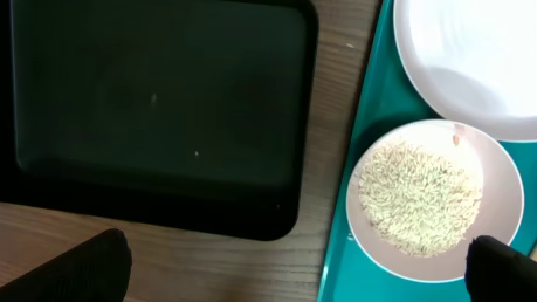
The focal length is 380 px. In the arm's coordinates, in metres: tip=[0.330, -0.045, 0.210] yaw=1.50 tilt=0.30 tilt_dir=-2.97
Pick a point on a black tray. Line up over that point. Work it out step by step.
Black tray: pixel (136, 74)
Where the gripper would land: (318, 116)
Offset right in the image ≈ -0.152 m
Offset up in the image ≈ 0.032 m
Image right, in the arm's axes = (cos(yaw), sin(yaw)) = (cos(1.50), sin(1.50)) = (0.071, 0.997)
Image up, in the arm's axes = (-sin(yaw), cos(yaw)) = (-0.997, 0.071)
Move = offset right × image right + offset up × image up = -0.152 × (0.071, 0.997) + 0.032 × (-0.997, 0.071) = (-0.043, -0.149) m
New position = tip + move = (0.330, -0.045) + (-0.043, -0.149) = (0.287, -0.194) m
Distance to move = √((-0.043)² + (-0.149)²) = 0.155 m
Lined up to begin with (within 0.02 m)? 0.155 ≥ 0.02, so no
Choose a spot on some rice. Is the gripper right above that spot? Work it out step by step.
Rice: pixel (419, 190)
Where the gripper would land: (318, 116)
Offset right in the image ≈ 0.079 m
Offset up in the image ≈ -0.053 m
Image right, in the arm's axes = (cos(yaw), sin(yaw)) = (cos(1.50), sin(1.50)) = (0.071, 0.997)
Image up, in the arm's axes = (-sin(yaw), cos(yaw)) = (-0.997, 0.071)
Move = offset right × image right + offset up × image up = 0.079 × (0.071, 0.997) + (-0.053) × (-0.997, 0.071) = (0.058, 0.075) m
New position = tip + move = (0.330, -0.045) + (0.058, 0.075) = (0.388, 0.030) m
Distance to move = √(0.058² + 0.075²) = 0.095 m
Lined up (within 0.02 m)? 0.095 ≥ 0.02, so no
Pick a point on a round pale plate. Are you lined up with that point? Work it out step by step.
Round pale plate: pixel (440, 268)
Where the gripper would land: (318, 116)
Offset right in the image ≈ 0.093 m
Offset up in the image ≈ -0.105 m
Image right, in the arm's axes = (cos(yaw), sin(yaw)) = (cos(1.50), sin(1.50)) = (0.071, 0.997)
Image up, in the arm's axes = (-sin(yaw), cos(yaw)) = (-0.997, 0.071)
Move = offset right × image right + offset up × image up = 0.093 × (0.071, 0.997) + (-0.105) × (-0.997, 0.071) = (0.111, 0.085) m
New position = tip + move = (0.330, -0.045) + (0.111, 0.085) = (0.441, 0.040) m
Distance to move = √(0.111² + 0.085²) = 0.140 m
Lined up (within 0.02 m)? 0.140 ≥ 0.02, so no
